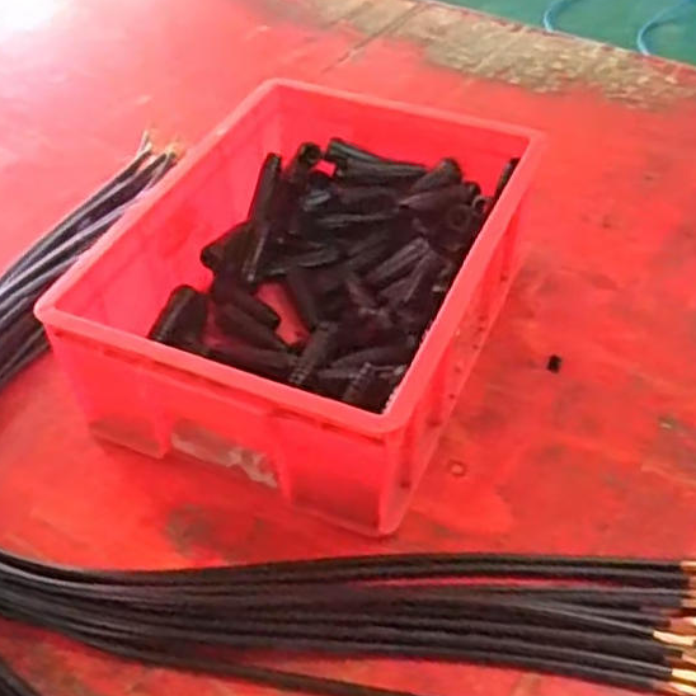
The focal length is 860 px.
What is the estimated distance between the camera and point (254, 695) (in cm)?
58.6

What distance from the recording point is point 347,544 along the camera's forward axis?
669mm

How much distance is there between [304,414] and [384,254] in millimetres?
272

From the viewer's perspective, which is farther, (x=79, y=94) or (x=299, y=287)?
(x=79, y=94)

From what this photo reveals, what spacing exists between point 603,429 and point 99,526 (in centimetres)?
43.8

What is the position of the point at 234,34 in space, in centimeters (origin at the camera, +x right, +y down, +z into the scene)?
(-16.6, -45.8, 125.6)

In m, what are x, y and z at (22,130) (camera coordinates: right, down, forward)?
(-0.401, -0.268, 1.054)

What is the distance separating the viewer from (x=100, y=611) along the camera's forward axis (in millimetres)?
625

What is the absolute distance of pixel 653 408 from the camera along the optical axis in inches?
30.27

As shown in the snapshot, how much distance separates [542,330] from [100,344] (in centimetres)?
42.4

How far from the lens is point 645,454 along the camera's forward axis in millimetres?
734

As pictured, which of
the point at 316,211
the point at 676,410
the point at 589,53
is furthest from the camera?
the point at 589,53

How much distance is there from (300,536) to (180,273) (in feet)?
0.91

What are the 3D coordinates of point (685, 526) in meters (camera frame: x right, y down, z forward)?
(0.270, 0.143, 0.685)

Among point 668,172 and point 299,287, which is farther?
point 668,172

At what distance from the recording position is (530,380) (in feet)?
2.60

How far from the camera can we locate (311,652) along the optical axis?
60.8 centimetres

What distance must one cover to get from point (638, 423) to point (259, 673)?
1.282ft

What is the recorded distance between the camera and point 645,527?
27.02 inches

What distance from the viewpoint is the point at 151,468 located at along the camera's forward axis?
2.408 ft

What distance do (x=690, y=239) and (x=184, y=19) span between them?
804mm

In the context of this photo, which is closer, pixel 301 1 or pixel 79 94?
pixel 79 94

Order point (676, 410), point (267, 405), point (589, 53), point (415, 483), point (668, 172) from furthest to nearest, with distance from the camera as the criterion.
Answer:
point (589, 53) → point (668, 172) → point (676, 410) → point (415, 483) → point (267, 405)
